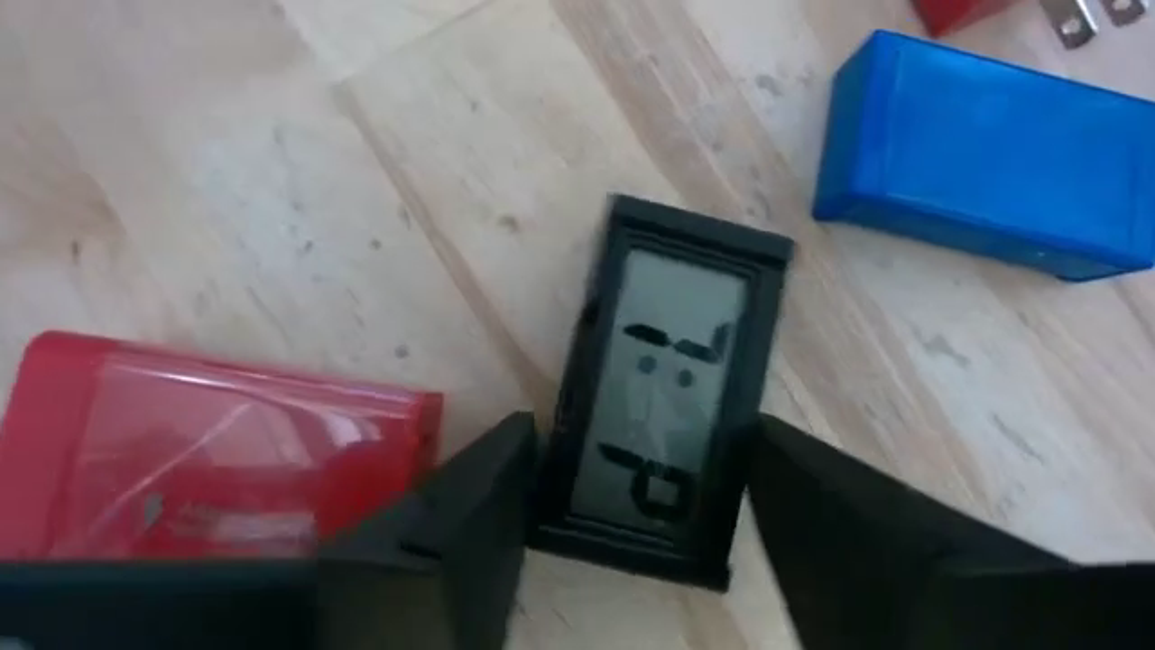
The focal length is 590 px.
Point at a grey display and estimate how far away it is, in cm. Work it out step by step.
Location: (659, 389)
Edge pixels: (627, 525), (690, 263)
Size in the image = sqrt((690 - 627)**2 + (525 - 263)**2) = 269 px
Real size ~ 4.5 cm
Distance = focal length * real size / size in the image = 590 * 4.5 / 269 = 9.9 cm
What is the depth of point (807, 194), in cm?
11.2
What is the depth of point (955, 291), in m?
0.111
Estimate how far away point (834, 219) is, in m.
0.110
